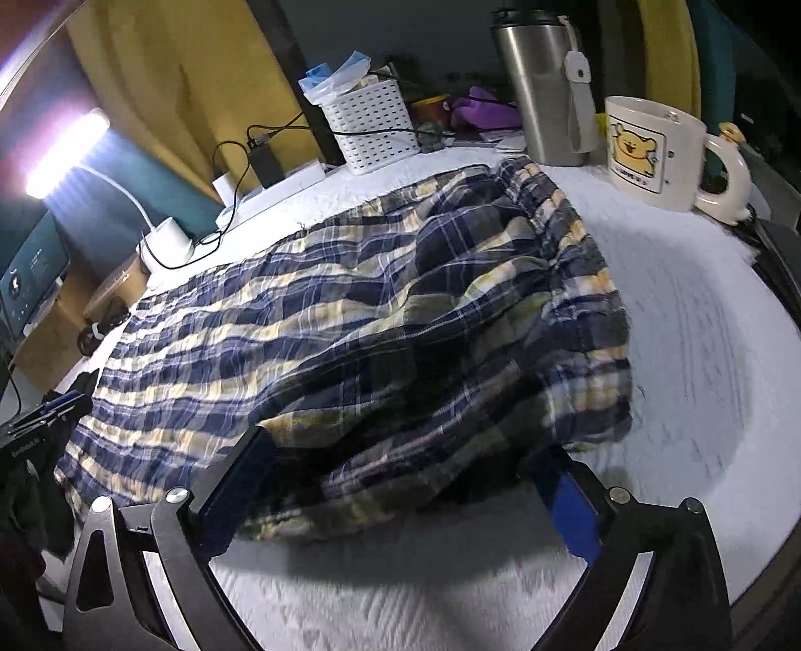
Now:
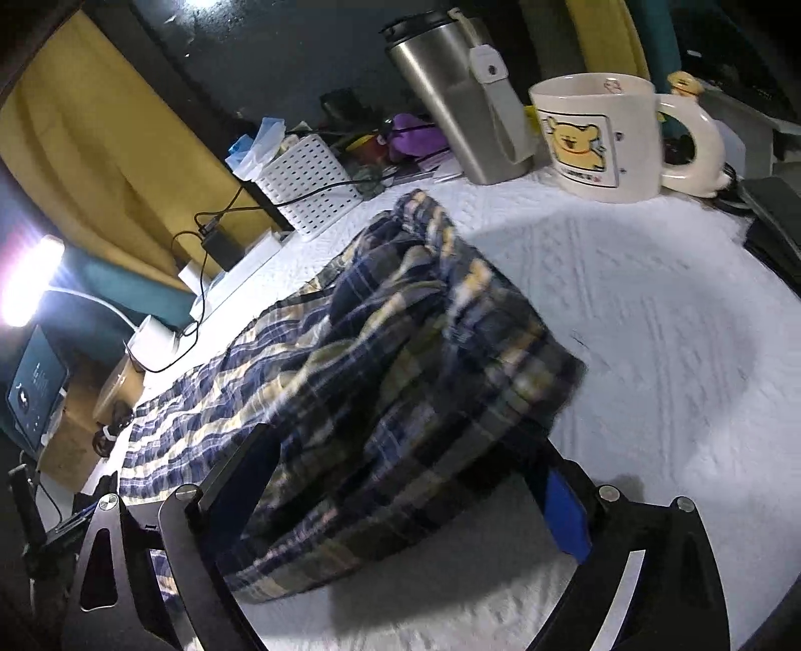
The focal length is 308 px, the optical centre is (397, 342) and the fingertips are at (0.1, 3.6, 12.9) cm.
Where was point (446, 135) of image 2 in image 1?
[523, 114]
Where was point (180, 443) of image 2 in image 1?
[189, 339]
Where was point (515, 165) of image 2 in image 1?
[574, 155]
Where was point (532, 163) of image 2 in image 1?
[588, 158]
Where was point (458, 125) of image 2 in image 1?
[536, 108]
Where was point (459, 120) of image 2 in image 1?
[538, 104]
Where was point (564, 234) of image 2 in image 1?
[616, 226]
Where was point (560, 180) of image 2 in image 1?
[612, 176]
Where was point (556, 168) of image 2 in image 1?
[610, 166]
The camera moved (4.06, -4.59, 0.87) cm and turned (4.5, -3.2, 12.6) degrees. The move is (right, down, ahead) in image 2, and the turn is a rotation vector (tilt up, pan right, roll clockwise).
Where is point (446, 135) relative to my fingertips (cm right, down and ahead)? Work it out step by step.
Same point in image 1: (523, 114)
Lens distortion: too large to triangulate
Depth ≈ 22.0 cm
Right of the camera ≈ 4.3 cm
Down from the camera ≈ -17.9 cm
From the fingertips = (right, down, depth) − fingertips = (4.3, -17.9, 22.0) − (0.1, 3.6, 12.9) = (4.2, -21.5, 9.1) cm
Would closing now pinch that exact spot? no
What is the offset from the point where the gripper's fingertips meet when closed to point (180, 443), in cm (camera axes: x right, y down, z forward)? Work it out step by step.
Same point in image 1: (189, 339)
Lens distortion: too large to triangulate
Depth ≈ 21.0 cm
Right of the camera ≈ -19.0 cm
Down from the camera ≈ 8.9 cm
From the fingertips = (right, down, depth) − fingertips = (-19.0, 8.9, 21.0) − (0.1, 3.6, 12.9) = (-19.1, 5.3, 8.1) cm
Would closing now pinch that exact spot? no
